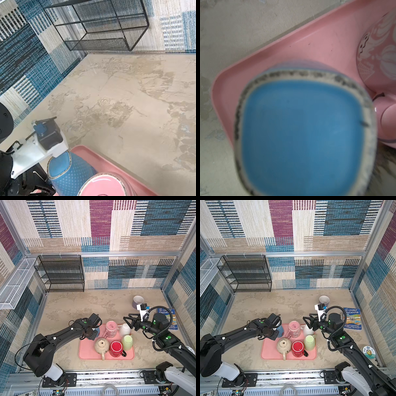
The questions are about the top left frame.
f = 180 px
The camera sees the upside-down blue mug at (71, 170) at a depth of three hundred one millimetres.
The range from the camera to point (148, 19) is six hundred five millimetres.
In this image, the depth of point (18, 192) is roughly two hundred forty-six millimetres.
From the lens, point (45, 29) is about eight hundred nine millimetres away.
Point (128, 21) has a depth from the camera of six hundred forty-eight millimetres.
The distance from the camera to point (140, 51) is six hundred eighty-three millimetres.
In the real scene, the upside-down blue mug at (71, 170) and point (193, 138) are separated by two hundred forty-three millimetres, point to point.
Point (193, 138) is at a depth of three hundred fifty-eight millimetres.
